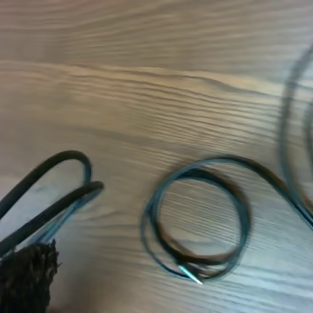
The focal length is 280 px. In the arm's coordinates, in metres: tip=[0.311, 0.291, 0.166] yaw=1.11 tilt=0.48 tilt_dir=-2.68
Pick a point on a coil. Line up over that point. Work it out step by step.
Coil: pixel (196, 217)
Where the gripper would land: (271, 169)
Offset right in the picture ≈ -0.072 m
Offset up in the picture ≈ -0.058 m
Picture right, in the arm's axes = (cos(yaw), sin(yaw)) = (cos(1.11), sin(1.11)) = (0.445, 0.896)
Picture up, in the arm's axes = (-sin(yaw), cos(yaw)) = (-0.896, 0.445)
Move = offset right · picture right + offset up · picture up = -0.072 · (0.445, 0.896) + (-0.058) · (-0.896, 0.445) = (0.020, -0.090) m
Target = tip + move = (0.311, 0.291) + (0.020, -0.090) = (0.331, 0.201) m
Distance to move = √(0.020² + (-0.090)²) = 0.092 m
Lined up to begin with (within 0.02 m)? 0.092 ≥ 0.02, so no
